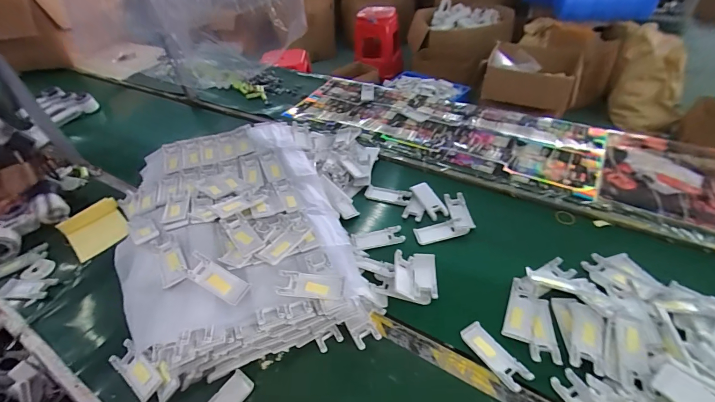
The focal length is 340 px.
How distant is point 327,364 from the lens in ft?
1.736

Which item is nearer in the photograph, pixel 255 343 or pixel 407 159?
pixel 255 343

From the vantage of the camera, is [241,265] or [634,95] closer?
[241,265]

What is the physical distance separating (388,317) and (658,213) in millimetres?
601

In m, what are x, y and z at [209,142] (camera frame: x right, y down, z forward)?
(-0.383, -0.150, 0.868)

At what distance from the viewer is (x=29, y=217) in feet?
2.653

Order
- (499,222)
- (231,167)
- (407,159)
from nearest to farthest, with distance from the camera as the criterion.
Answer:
(499,222) → (231,167) → (407,159)

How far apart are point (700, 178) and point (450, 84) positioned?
5.929ft

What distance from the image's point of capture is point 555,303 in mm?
575

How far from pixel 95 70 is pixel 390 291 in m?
1.912

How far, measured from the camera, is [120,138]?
1.512 m

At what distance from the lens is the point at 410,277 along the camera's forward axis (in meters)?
0.635

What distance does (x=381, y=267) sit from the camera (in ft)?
2.132

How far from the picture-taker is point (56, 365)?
0.565 meters

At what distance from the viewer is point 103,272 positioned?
2.308 ft

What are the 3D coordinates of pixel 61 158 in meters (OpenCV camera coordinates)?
(-0.898, -0.129, 1.017)

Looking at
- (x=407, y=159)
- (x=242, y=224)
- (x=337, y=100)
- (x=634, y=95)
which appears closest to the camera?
(x=242, y=224)

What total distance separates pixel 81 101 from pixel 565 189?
171.3 cm

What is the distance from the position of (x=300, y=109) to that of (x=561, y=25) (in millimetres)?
2072

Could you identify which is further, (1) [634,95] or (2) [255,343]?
(1) [634,95]

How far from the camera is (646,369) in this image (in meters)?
0.467

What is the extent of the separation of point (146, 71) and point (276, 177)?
1439 millimetres

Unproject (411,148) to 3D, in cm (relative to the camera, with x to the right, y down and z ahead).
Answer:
(14.9, -14.7, 93.7)
